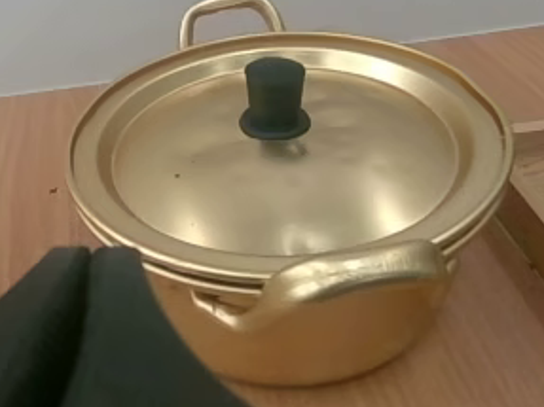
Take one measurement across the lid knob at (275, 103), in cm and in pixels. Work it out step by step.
Physical size ≈ 3.1 cm
Opposite edges: (275, 57), (275, 139)
Size in pixels = 139 - 57 = 82 px
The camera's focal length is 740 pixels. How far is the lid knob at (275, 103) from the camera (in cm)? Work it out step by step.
Depth = focal length · physical size / size in pixels = 740 · 3.1 / 82 = 28.0 cm
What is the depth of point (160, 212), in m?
0.26
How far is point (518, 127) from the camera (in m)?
0.36
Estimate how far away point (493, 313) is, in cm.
29.2
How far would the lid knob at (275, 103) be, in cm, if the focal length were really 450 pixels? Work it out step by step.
Depth = focal length · physical size / size in pixels = 450 · 3.1 / 82 = 17.0 cm
